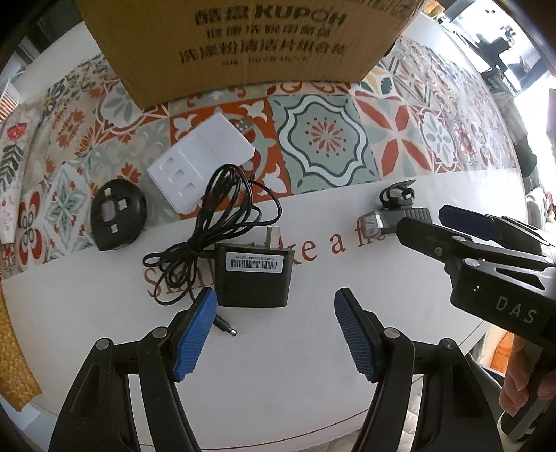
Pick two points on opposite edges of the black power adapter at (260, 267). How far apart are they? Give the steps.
True size ~ 5.1 cm
Edge pixels: (214, 267), (292, 267)
Apparent size = 292 - 214 = 78 px
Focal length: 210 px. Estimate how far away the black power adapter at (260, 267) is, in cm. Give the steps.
Depth = focal length * true size / apparent size = 210 * 5.1 / 78 = 13.7 cm
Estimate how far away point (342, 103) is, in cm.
17.9
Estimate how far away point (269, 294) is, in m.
0.140
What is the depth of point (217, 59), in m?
0.117
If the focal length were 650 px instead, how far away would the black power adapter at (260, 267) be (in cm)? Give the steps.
Depth = focal length * true size / apparent size = 650 * 5.1 / 78 = 42.5 cm
